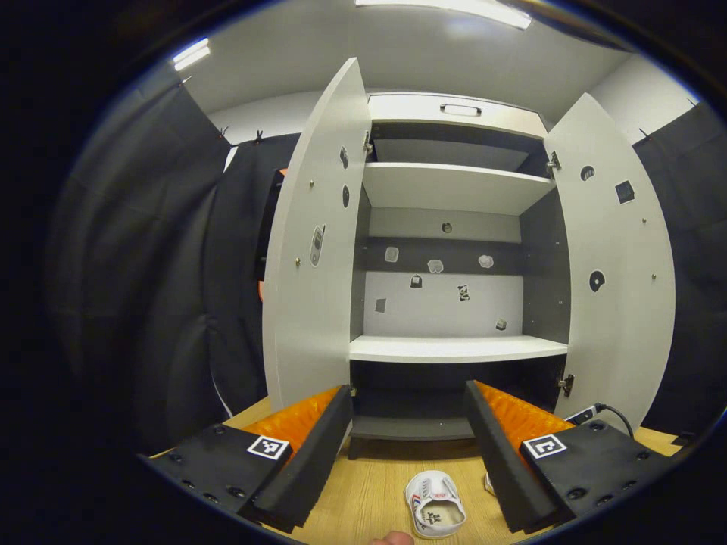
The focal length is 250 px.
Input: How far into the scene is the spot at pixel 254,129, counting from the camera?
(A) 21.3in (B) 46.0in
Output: B
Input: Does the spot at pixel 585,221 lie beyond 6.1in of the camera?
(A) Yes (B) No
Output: A
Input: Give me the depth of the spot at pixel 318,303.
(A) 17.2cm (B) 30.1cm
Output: B
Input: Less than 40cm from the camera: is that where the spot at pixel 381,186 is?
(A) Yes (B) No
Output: B
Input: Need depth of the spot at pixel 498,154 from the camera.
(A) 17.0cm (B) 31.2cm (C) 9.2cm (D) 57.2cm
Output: D
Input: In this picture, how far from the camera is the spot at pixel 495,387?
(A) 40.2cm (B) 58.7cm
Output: B
